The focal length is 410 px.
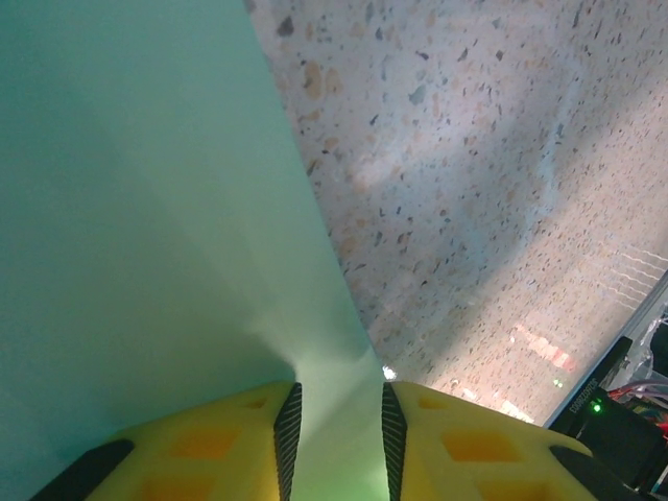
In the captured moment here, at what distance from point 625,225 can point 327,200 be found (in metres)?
0.236

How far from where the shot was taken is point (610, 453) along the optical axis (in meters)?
0.365

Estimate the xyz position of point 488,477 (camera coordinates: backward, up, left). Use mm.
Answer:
(-55, -31, -21)

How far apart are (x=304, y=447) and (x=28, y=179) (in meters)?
0.089

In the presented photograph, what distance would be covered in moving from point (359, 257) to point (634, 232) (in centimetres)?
25.4

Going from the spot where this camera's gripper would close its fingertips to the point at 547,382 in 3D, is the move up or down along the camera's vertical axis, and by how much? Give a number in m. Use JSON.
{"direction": "down", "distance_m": 0.057}

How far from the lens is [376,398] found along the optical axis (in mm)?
120

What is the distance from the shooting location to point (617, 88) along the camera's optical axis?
14.3 centimetres

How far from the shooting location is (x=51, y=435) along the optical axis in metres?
0.059

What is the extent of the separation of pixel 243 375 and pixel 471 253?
3.02 inches

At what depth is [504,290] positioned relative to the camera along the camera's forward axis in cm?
15.3

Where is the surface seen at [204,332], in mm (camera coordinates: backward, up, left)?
(-68, -14, 22)

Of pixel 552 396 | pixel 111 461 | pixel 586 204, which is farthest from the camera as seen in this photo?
pixel 552 396

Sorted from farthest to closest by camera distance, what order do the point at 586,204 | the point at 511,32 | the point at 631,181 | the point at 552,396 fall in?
the point at 552,396, the point at 631,181, the point at 586,204, the point at 511,32

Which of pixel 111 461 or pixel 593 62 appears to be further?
pixel 593 62

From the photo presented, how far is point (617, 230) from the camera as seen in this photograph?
22.8 cm

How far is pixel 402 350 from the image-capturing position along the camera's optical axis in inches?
4.69

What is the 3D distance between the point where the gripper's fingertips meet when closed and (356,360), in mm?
13

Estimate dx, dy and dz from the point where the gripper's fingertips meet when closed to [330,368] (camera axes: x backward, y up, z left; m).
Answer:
(-0.005, 0.006, 0.002)

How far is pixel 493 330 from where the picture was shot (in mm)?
162

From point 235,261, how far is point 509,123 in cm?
8.1

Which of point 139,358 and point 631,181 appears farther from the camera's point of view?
point 631,181

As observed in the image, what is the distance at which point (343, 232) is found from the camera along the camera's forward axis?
8.2 cm

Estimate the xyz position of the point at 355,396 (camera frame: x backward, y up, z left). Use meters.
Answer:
(-0.111, -0.040, -0.006)

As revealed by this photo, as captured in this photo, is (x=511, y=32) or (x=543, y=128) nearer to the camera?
(x=511, y=32)

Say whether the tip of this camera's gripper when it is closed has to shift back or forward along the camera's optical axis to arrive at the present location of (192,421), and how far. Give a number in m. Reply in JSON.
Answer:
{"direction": "back", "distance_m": 0.024}
